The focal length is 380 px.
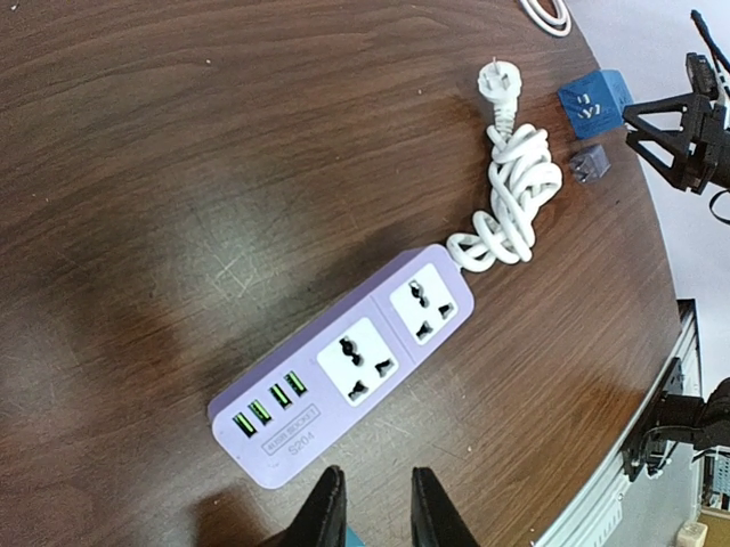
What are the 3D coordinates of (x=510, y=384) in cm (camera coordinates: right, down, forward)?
(10.5, 7.7, 27.7)

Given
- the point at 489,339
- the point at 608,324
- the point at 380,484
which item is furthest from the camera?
the point at 608,324

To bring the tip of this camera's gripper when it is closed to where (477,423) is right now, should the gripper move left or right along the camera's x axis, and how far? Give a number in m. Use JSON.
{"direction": "right", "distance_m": 0.074}

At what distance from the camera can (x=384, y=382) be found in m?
0.194

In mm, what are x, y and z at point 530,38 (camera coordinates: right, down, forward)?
(170, -268, 336)

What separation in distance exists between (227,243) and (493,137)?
0.686ft

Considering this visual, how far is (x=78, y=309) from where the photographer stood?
0.505 ft

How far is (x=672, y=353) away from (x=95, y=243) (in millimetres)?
661

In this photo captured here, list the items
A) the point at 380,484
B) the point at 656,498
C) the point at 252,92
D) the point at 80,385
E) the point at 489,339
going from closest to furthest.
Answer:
the point at 80,385 < the point at 252,92 < the point at 380,484 < the point at 489,339 < the point at 656,498

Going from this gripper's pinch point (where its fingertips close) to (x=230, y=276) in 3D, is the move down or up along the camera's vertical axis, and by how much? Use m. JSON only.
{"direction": "up", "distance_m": 0.057}

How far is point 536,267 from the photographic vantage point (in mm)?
299

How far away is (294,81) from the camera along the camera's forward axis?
0.215 metres

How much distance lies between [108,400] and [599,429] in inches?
16.72

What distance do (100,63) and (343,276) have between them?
0.199m

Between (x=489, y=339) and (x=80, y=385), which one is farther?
(x=489, y=339)

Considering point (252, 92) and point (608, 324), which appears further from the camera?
point (608, 324)

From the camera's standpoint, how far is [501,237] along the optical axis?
24.5 cm

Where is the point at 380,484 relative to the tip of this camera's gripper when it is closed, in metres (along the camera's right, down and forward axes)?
(0.003, 0.075, 0.129)

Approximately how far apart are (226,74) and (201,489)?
0.238 meters

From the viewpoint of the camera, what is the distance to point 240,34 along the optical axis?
199mm

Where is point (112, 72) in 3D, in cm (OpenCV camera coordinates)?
(-15.1, -12.2, 16.3)

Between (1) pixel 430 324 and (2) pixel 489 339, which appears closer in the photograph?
(1) pixel 430 324

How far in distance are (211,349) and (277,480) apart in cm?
7.4

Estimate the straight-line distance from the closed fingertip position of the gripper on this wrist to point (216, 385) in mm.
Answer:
124

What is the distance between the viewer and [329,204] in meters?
0.220

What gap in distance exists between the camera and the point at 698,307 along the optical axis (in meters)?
0.485

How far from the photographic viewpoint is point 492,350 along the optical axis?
0.886ft
